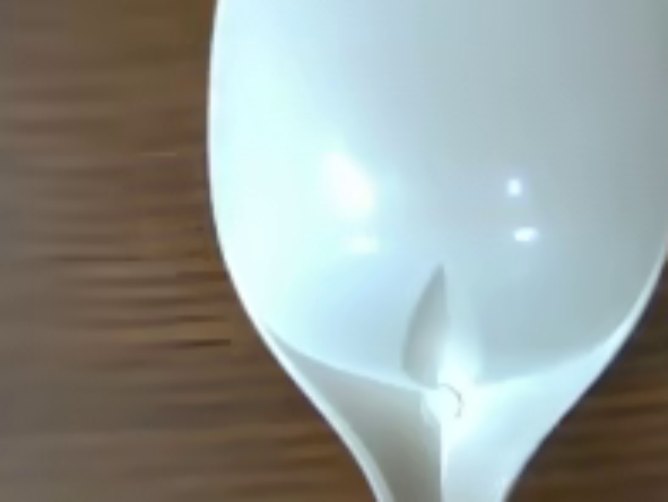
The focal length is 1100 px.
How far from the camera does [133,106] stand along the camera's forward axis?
0.340 feet

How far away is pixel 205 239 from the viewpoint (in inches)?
4.15

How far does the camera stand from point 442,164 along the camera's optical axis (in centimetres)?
9.0

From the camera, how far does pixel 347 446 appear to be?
9.7 centimetres

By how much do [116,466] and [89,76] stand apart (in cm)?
3.8

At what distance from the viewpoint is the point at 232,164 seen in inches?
3.76

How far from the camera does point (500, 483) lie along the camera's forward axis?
0.095 metres

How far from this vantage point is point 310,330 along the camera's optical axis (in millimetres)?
95

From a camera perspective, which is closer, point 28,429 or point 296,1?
point 296,1

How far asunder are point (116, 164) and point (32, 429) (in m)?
0.028

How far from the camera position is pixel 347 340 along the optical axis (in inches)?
3.70

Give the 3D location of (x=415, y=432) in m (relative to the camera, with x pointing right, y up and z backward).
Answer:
(0.007, -0.015, -0.094)

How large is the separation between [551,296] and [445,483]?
0.062 ft

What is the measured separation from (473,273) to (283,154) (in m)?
0.019

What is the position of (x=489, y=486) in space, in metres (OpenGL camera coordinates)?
(0.014, -0.020, -0.095)

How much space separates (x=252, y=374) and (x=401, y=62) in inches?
1.38

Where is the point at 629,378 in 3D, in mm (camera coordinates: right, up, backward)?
(28, -12, -103)

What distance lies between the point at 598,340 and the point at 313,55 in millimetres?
34

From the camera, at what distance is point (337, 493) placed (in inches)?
4.29
